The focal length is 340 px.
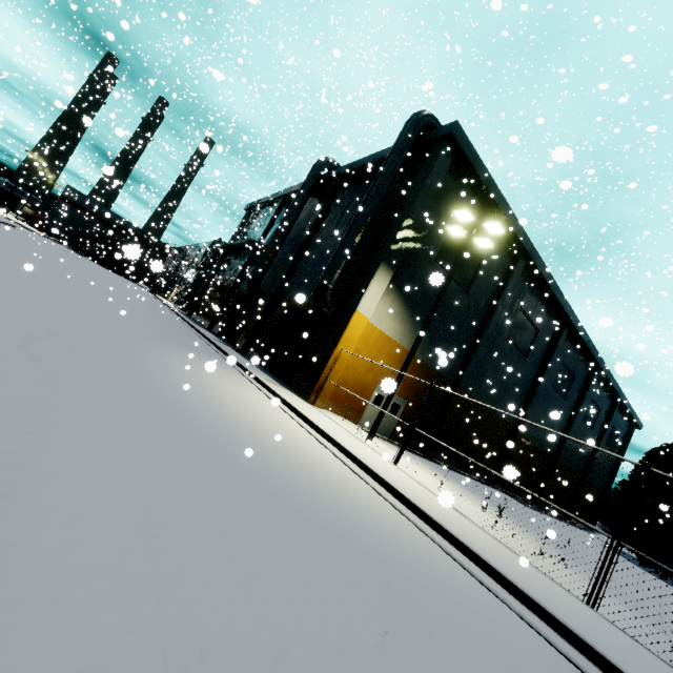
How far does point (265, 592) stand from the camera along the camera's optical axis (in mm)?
2795

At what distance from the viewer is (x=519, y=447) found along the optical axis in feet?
96.2

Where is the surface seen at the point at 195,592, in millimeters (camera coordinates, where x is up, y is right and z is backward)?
(-1850, -1022, -2432)

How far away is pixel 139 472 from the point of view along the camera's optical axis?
3555 mm

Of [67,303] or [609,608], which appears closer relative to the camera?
[609,608]

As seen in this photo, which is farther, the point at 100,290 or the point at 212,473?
the point at 100,290

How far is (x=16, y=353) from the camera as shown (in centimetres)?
488

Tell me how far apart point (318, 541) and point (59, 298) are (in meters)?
11.5

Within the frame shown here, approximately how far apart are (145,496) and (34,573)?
4.10ft

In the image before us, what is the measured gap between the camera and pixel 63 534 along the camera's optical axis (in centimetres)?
234

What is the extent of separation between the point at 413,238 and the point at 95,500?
1760 centimetres

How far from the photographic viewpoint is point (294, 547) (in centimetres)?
369

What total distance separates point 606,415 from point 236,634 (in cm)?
5058

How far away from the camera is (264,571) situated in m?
3.05

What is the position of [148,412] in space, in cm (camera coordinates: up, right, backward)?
(-119, -294, -527)

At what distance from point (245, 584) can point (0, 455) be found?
227 cm

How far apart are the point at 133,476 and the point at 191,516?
0.75 metres

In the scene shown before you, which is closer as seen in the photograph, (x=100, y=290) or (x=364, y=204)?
(x=364, y=204)

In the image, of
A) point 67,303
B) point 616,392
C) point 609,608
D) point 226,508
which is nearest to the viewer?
point 226,508

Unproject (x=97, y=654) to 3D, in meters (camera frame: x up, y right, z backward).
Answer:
(-1.66, -1.25, -1.75)

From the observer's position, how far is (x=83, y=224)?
71500 mm

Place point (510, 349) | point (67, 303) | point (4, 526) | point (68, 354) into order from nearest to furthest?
point (4, 526) < point (68, 354) < point (67, 303) < point (510, 349)

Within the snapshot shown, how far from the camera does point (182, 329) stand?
22.0 m
